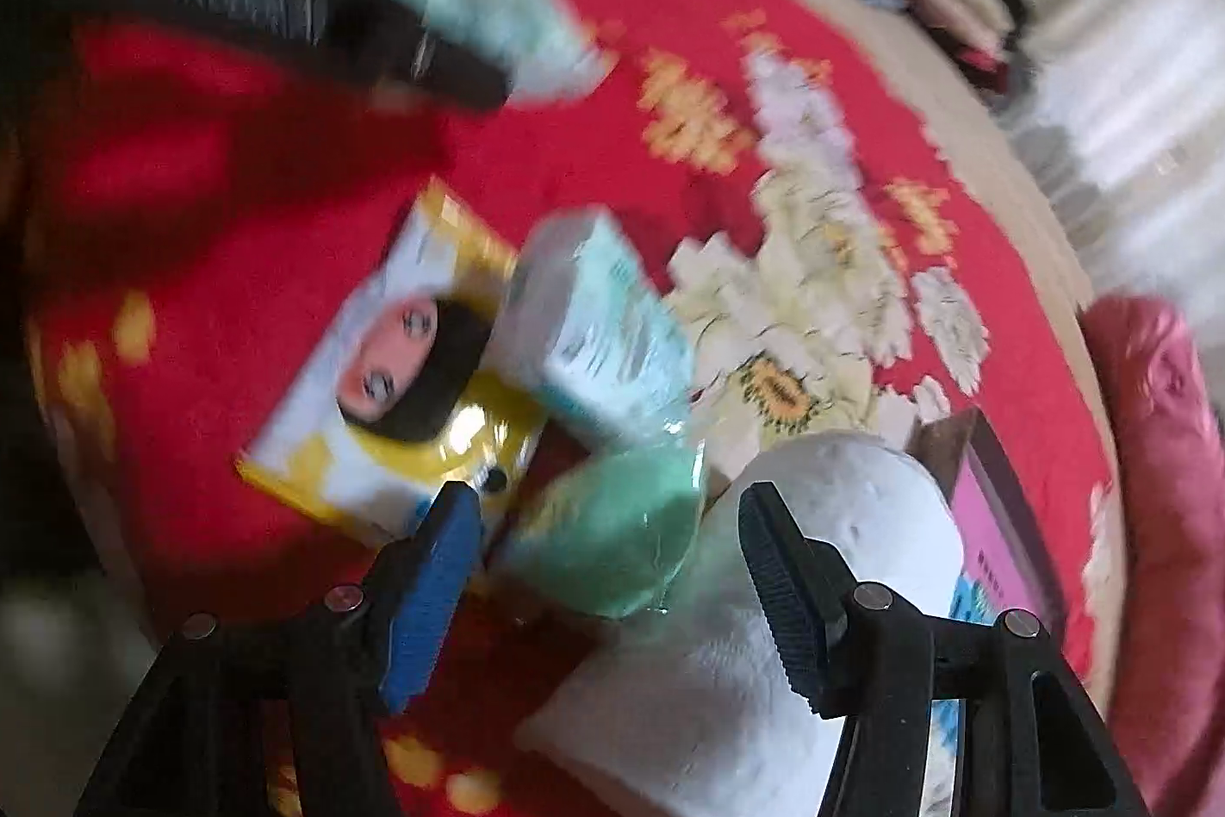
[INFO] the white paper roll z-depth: 9.1 centimeters.
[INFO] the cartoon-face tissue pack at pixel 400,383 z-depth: 14.2 centimeters.
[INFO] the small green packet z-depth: 11.8 centimeters.
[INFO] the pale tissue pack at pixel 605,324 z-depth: 13.5 centimeters.
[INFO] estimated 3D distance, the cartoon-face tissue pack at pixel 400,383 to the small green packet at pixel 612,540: 7.4 centimeters.
